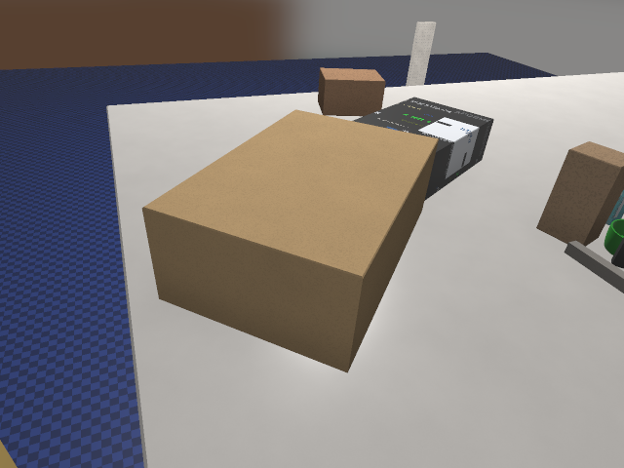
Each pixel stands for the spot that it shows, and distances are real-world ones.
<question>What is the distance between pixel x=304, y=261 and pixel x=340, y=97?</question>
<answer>approx. 49cm</answer>
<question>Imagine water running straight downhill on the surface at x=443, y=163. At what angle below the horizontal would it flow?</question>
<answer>approx. 90°</answer>
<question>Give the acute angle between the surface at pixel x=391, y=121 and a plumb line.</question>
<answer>approx. 90°</answer>
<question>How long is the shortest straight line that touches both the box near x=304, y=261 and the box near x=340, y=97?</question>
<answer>approx. 22cm</answer>
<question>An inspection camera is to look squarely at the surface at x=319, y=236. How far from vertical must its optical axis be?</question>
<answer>approx. 0°</answer>
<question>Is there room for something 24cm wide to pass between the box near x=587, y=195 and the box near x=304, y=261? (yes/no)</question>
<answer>no</answer>
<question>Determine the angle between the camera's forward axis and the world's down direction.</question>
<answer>approx. 56°</answer>
